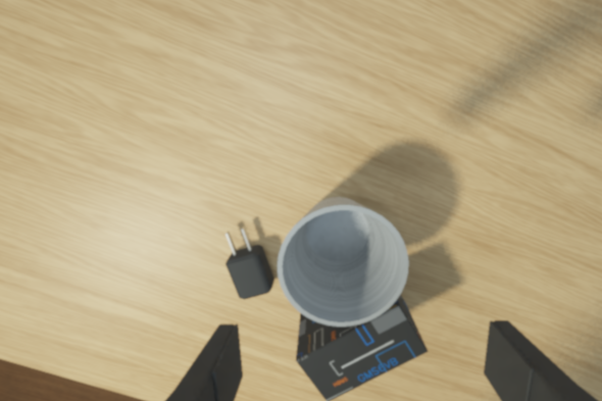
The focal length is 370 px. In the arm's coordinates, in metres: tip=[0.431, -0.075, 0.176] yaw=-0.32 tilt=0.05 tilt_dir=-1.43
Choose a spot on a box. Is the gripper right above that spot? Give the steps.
Box: at (357, 349)
Spot straight below the gripper: (337, 211)
Gap right in the picture ≈ 0.011 m
Gap up in the picture ≈ -0.081 m
Picture right, in the arm's axes = (cos(yaw), sin(yaw)) = (cos(-0.32), sin(-0.32)) = (0.949, -0.315)
Picture up, in the arm's axes = (-sin(yaw), cos(yaw)) = (0.315, 0.949)
Move = gap right × picture right + gap up × picture up = 0.011 × (0.949, -0.315) + (-0.081) × (0.315, 0.949) = (-0.015, -0.080) m
Target = tip + move = (0.431, -0.075) + (-0.015, -0.080) = (0.416, -0.155) m
Distance to move = √((-0.015)² + (-0.080)²) = 0.081 m
Lined up (within 0.02 m)? 0.081 ≥ 0.02, so no
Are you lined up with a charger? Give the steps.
Charger: at (249, 268)
Spot straight below the gripper: (337, 211)
Gap right in the picture ≈ -0.067 m
Gap up in the picture ≈ -0.038 m
Picture right, in the arm's axes = (cos(yaw), sin(yaw)) = (cos(-0.32), sin(-0.32)) = (0.949, -0.315)
Picture up, in the arm's axes = (-sin(yaw), cos(yaw)) = (0.315, 0.949)
Move = gap right × picture right + gap up × picture up = -0.067 × (0.949, -0.315) + (-0.038) × (0.315, 0.949) = (-0.076, -0.015) m
Target = tip + move = (0.431, -0.075) + (-0.076, -0.015) = (0.355, -0.090) m
Distance to move = √((-0.076)² + (-0.015)²) = 0.077 m
Lined up (within 0.02 m)? 0.077 ≥ 0.02, so no
